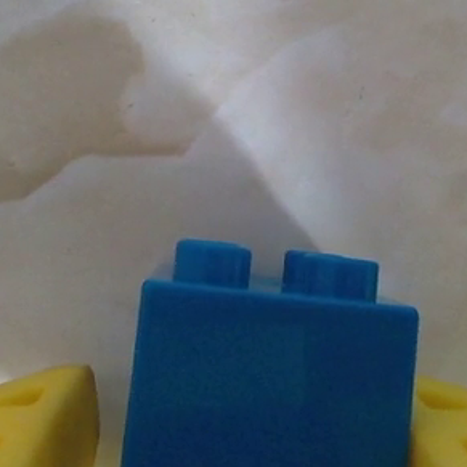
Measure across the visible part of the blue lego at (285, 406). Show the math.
Actual size ≈ 3.2 cm
Edges: (130, 391), (409, 418)
Size in the image = √((409 − 130)² + (418 − 391)²) = 280 px
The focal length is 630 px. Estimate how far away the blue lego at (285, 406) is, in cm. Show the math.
Depth = focal length × actual size / size in the image = 630 × 3.2 / 280 = 7.2 cm
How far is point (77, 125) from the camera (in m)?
0.102
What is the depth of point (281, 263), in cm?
10.2
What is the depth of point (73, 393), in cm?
8.2
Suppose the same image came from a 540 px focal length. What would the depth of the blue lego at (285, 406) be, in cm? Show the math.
Depth = focal length × actual size / size in the image = 540 × 3.2 / 280 = 6.2 cm
